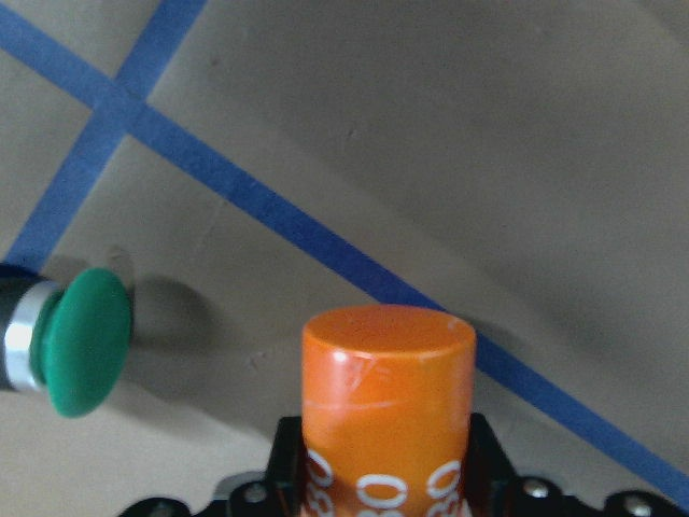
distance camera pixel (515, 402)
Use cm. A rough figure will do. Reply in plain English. The camera sees pixel (515, 402) at a depth of 17 centimetres.
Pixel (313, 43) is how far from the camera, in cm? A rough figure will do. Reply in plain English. The z-distance from the camera to pixel (313, 43) is 14 centimetres.
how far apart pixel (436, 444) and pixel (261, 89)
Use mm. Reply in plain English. A string stretched from pixel (436, 444) to pixel (261, 89) would measure 108 millimetres.
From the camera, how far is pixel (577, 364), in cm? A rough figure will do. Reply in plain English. The estimated depth of pixel (577, 364) from the camera is 17 centimetres.
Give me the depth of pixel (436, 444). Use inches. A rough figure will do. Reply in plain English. The distance from the camera to pixel (436, 444) is 5 inches.
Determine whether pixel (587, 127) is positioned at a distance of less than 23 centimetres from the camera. Yep.
